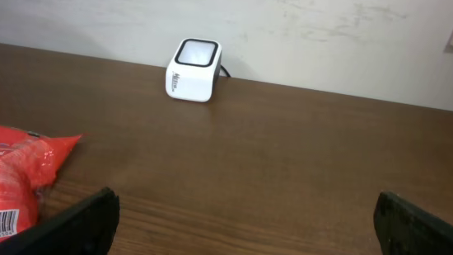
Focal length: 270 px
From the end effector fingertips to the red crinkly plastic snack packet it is thirty centimetres.
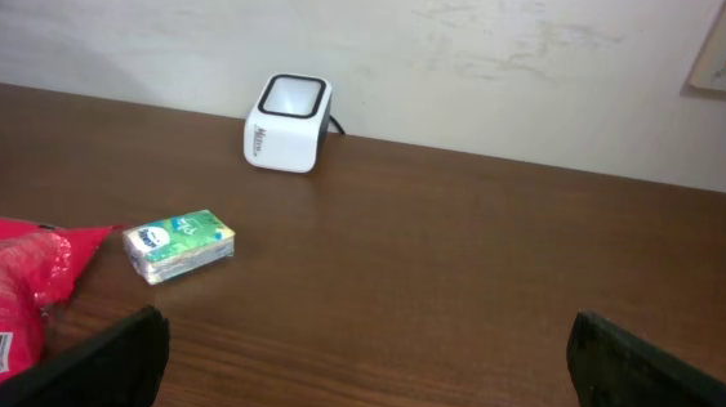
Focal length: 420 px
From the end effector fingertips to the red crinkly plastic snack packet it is thirty centimetres.
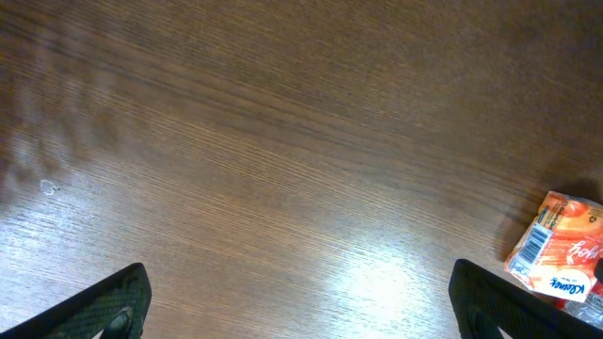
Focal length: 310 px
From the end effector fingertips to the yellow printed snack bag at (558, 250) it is twenty-three centimetres.
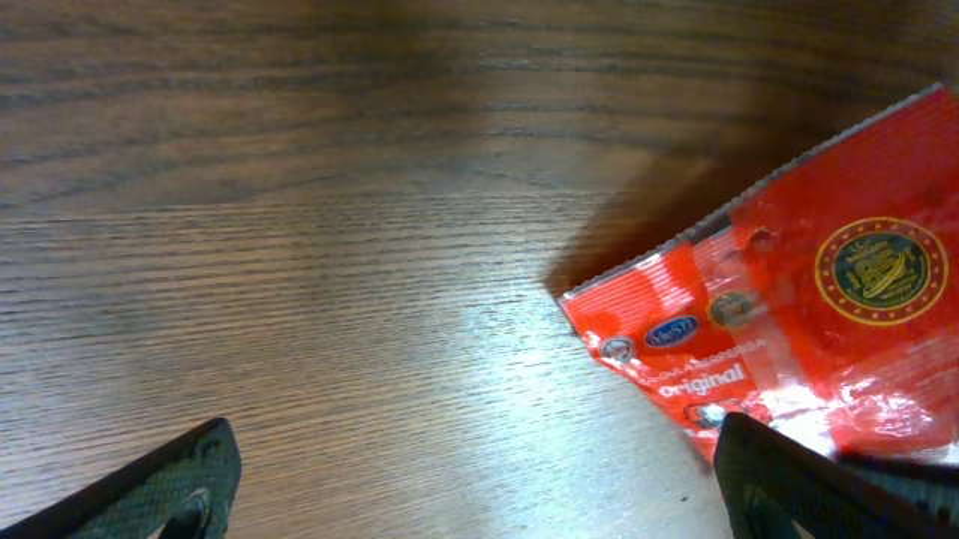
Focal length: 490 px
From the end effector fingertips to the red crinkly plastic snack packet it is nine centimetres.
